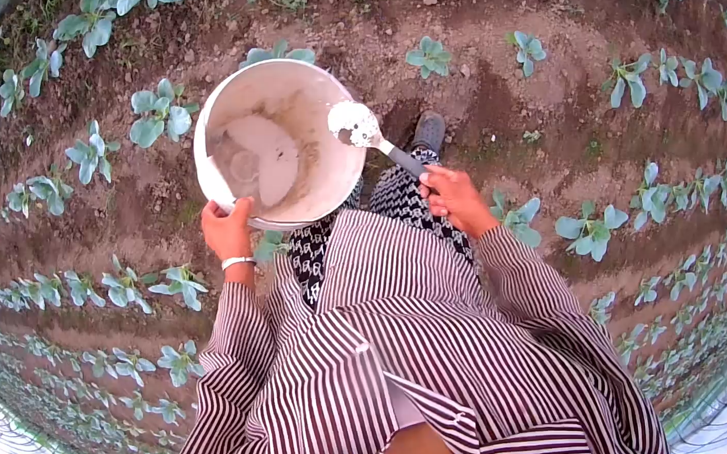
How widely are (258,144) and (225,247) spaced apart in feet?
1.514

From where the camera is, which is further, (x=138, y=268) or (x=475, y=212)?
(x=138, y=268)

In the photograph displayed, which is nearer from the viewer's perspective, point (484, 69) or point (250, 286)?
point (250, 286)

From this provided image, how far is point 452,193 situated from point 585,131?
113.1cm

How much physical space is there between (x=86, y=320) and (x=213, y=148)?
1904 millimetres

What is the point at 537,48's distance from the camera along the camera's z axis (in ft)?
2.772

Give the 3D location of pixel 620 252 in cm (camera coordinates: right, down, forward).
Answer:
(146.3, 13.5, 134.0)

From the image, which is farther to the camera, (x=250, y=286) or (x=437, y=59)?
(x=437, y=59)

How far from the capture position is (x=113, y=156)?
1.025 metres

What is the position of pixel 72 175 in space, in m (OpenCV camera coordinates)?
(-1.405, -0.260, 1.020)

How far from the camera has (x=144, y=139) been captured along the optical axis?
0.839 meters

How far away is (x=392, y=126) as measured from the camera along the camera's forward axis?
112.9cm

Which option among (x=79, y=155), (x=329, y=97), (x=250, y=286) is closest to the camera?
(x=250, y=286)

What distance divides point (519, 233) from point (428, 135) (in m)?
0.519

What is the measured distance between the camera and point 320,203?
64.1cm

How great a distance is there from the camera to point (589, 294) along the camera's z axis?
137.5 cm

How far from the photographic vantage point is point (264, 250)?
1.226 m

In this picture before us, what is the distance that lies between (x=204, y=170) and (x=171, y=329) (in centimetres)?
155.1

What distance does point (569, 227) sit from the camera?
1119mm

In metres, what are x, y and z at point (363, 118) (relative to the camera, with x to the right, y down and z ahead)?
(0.002, -0.188, 0.526)

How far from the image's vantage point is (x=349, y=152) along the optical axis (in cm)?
61.8

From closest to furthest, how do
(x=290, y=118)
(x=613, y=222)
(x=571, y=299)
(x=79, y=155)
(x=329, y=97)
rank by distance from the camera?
(x=571, y=299), (x=329, y=97), (x=290, y=118), (x=79, y=155), (x=613, y=222)

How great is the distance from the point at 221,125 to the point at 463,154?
87.9cm
